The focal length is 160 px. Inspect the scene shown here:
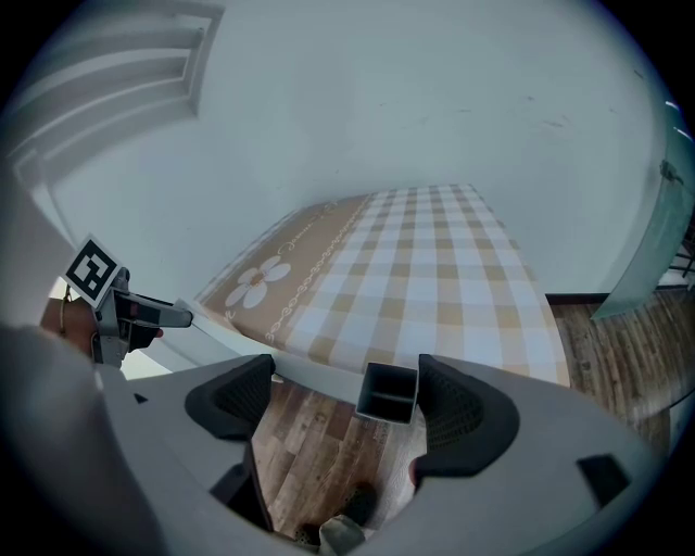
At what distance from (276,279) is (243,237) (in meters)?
0.900

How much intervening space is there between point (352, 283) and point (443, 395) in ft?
0.666

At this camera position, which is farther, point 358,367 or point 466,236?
point 466,236

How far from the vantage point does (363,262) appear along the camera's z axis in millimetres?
292

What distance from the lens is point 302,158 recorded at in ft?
2.087

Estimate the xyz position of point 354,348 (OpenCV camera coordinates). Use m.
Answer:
(0.012, 0.081, 0.179)

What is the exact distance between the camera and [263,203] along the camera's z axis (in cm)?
89.6

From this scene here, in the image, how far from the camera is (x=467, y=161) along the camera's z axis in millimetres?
437

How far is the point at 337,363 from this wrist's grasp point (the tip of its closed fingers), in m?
0.084

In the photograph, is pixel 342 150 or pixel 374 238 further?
pixel 342 150

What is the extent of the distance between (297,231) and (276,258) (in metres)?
0.148

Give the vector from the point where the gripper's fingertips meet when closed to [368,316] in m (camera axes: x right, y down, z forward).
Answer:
(0.038, -0.003, 0.099)

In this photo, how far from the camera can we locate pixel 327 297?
25.4 centimetres

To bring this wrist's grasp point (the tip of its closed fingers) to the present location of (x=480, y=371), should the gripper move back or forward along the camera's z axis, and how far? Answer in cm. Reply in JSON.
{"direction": "back", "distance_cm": 4.6}

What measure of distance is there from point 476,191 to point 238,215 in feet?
4.089

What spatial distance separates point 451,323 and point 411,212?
0.314 metres

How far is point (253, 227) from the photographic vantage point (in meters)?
1.062

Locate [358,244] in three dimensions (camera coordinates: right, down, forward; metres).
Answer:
(0.030, -0.067, 0.339)

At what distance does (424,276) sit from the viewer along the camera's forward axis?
0.224 metres

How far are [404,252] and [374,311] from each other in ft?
0.423

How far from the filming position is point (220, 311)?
0.319 metres

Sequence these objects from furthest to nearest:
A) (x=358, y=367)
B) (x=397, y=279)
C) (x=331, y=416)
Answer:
1. (x=331, y=416)
2. (x=397, y=279)
3. (x=358, y=367)

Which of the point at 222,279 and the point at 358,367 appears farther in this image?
the point at 222,279

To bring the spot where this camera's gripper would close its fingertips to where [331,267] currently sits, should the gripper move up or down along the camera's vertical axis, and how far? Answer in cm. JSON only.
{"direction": "up", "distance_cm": 7.1}

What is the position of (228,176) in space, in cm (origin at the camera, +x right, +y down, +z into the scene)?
(-73.7, -64.1, 82.5)

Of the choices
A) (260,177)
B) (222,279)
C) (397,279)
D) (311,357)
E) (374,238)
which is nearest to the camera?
(311,357)

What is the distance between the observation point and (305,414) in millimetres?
726
